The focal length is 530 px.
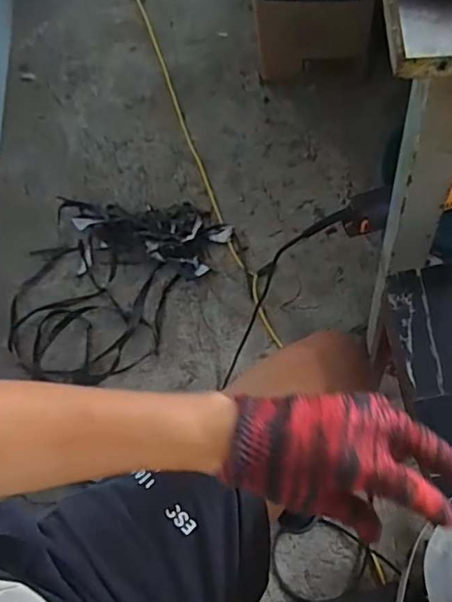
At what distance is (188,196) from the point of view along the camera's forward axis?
1.304 metres

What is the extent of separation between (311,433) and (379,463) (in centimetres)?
5.1

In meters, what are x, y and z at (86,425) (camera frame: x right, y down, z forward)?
(-0.090, 0.087, 0.370)

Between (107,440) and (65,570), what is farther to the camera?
(65,570)

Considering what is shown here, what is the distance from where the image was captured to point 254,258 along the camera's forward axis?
3.918 ft

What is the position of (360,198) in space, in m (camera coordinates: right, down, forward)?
(0.200, -0.143, 0.775)

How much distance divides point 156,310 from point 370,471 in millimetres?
899

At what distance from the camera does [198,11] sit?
5.148 feet

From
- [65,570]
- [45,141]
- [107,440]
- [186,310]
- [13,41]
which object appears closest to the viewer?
[107,440]

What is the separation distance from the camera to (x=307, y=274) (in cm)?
117.3

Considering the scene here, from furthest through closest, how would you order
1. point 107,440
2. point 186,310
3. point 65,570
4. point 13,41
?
point 13,41 → point 186,310 → point 65,570 → point 107,440

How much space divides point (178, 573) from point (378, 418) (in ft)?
0.856

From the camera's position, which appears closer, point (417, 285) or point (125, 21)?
point (417, 285)

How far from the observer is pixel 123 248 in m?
1.253

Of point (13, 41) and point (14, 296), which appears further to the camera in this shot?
point (13, 41)

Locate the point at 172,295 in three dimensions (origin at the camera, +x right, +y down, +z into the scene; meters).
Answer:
(-0.103, 0.000, 1.189)

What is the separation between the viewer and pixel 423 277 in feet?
1.590

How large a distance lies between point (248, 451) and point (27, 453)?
0.486 ft

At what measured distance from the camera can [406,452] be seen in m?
0.328

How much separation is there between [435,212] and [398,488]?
37.3 cm

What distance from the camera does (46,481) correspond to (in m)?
0.389

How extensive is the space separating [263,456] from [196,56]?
136.0cm

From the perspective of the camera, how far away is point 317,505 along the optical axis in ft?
1.136
